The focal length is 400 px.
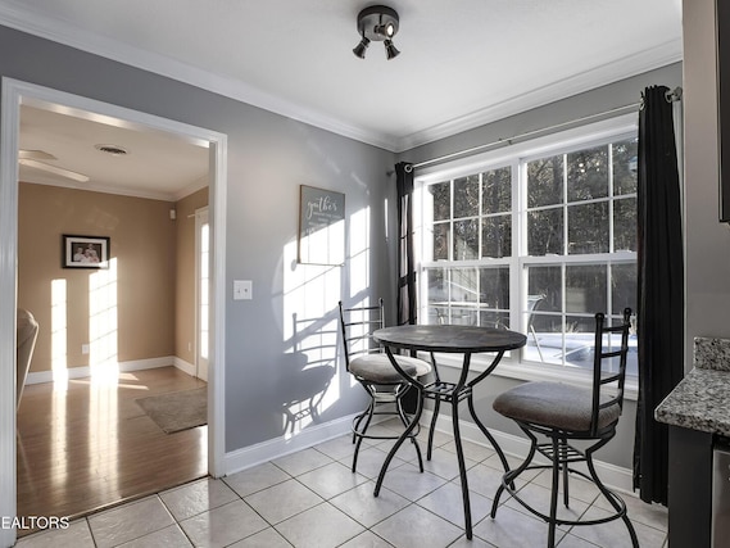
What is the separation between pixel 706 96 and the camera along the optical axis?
55.2 inches

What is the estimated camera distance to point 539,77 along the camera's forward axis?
2.52m

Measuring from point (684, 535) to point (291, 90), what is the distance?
2.82 meters

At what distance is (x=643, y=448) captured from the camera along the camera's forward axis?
206 cm

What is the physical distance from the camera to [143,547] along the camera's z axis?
1790 millimetres

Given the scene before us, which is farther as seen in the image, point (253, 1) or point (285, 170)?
point (285, 170)

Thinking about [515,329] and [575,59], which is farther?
[515,329]

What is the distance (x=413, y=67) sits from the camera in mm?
2396

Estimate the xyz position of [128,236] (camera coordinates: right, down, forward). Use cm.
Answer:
(-317, -50, 530)

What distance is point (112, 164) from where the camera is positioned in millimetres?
4237

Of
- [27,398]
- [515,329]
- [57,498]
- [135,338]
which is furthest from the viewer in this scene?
[135,338]

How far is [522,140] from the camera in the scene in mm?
2787

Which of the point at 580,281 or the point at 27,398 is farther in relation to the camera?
the point at 27,398

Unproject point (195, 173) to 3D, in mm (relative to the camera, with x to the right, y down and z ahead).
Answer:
(-1999, -1179, 4658)

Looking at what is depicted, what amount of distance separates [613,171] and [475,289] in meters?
1.22

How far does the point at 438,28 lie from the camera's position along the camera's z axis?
2.02 m

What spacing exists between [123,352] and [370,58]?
4.95m

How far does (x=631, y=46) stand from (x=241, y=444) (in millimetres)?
3289

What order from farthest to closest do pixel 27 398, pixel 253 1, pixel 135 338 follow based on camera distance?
pixel 135 338 > pixel 27 398 > pixel 253 1

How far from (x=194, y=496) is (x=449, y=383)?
6.12 ft

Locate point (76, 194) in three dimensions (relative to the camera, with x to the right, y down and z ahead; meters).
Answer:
(-3.60, -0.99, 4.92)

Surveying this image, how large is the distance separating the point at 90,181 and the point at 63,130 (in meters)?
1.82

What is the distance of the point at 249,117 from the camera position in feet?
8.77
